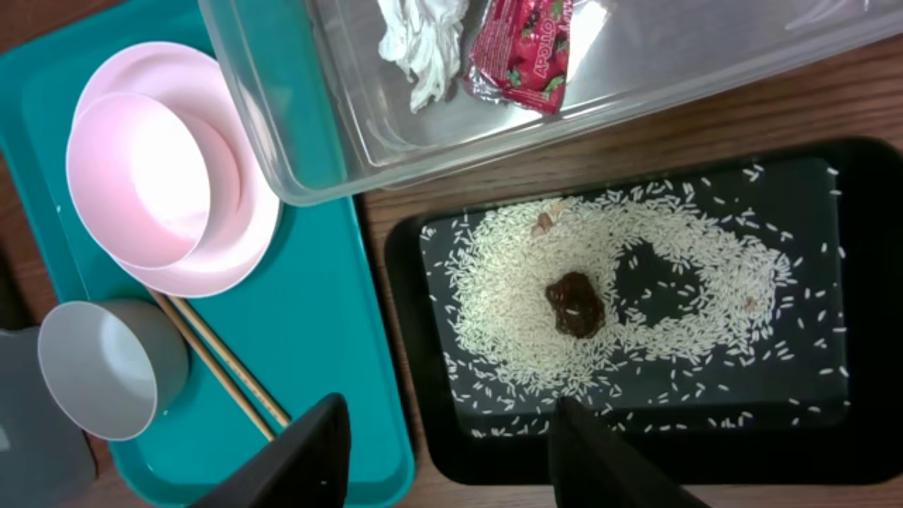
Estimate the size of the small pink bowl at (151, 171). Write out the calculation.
Actual span ≈ 13.7 cm
Edges: (68, 150), (228, 220)
Span in the image = sqrt((228 - 68)^2 + (220 - 150)^2) = 175 px
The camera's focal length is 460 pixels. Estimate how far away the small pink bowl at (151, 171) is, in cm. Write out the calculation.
Distance = focal length * actual span / span in the image = 460 * 13.7 / 175 = 36.0 cm
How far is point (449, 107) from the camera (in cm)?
28.9
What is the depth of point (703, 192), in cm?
26.6
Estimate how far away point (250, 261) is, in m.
0.342
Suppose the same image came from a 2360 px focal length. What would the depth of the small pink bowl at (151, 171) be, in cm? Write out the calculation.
Distance = focal length * actual span / span in the image = 2360 * 13.7 / 175 = 184.8 cm
